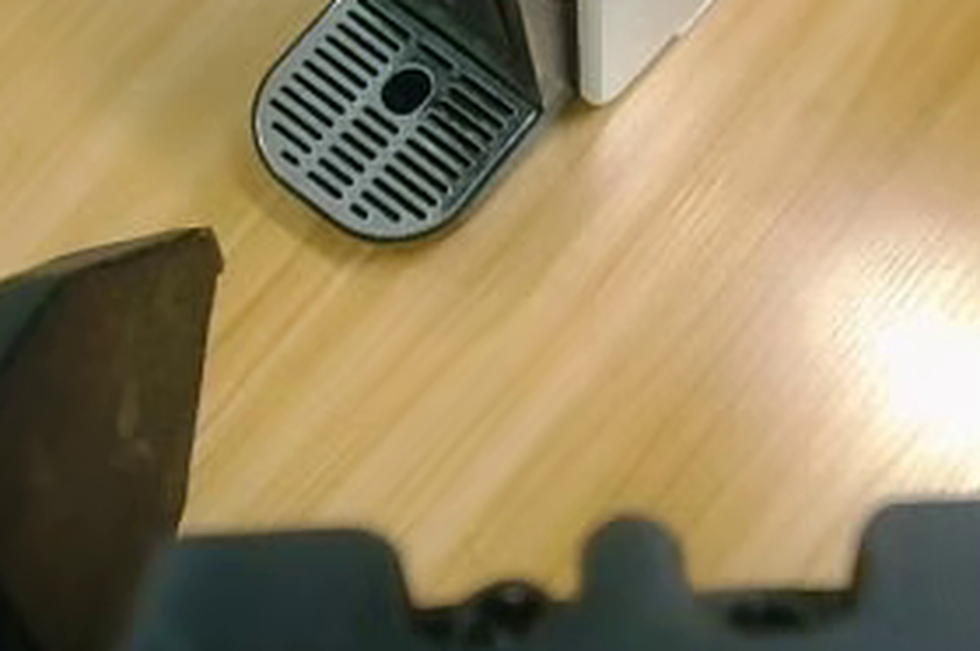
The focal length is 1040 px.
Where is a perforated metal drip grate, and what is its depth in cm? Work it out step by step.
Location: (383, 120)
Edges: (290, 52), (476, 195)
Size in pixels = sqrt((476 - 290)^2 + (195 - 52)^2) = 235 px
Real size: about 8.3 cm
Distance from the camera = focal length * real size / size in pixels = 1040 * 8.3 / 235 = 36.7 cm
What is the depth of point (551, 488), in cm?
36.0
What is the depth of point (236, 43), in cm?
38.9
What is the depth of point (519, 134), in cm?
35.7
